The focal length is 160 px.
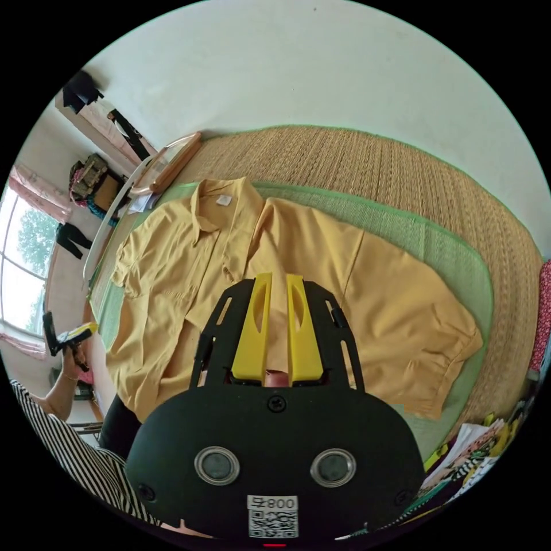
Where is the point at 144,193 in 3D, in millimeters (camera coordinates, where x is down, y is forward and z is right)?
(-373, 500, -583)

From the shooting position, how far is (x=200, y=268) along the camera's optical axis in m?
0.334

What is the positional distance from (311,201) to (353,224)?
10.0 centimetres

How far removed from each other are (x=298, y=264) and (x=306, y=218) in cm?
9.1

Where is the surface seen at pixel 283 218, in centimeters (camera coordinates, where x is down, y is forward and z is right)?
(-11.4, 29.6, 1.0)

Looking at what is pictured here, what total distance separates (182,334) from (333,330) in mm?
338

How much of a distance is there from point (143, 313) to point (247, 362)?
1.575ft

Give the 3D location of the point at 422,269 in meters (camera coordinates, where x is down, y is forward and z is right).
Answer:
(-0.016, 0.208, 0.245)

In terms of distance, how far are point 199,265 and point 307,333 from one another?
33.0 centimetres

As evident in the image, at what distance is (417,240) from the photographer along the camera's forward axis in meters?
0.230

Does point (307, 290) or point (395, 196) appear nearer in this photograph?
point (307, 290)

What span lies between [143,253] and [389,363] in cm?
67.4

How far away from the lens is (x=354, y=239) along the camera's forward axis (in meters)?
0.242

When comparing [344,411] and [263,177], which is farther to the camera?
[263,177]

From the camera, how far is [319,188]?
0.313m

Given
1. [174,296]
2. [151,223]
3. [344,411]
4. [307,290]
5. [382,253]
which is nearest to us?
[344,411]

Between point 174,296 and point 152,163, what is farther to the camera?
point 152,163

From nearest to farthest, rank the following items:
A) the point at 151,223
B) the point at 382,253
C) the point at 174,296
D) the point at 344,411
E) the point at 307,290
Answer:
1. the point at 344,411
2. the point at 307,290
3. the point at 382,253
4. the point at 174,296
5. the point at 151,223

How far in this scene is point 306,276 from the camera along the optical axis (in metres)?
0.261

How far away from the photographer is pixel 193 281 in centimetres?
33.0

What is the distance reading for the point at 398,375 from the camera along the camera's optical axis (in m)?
0.183

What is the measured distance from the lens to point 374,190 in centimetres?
27.8

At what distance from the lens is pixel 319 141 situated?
0.352 meters
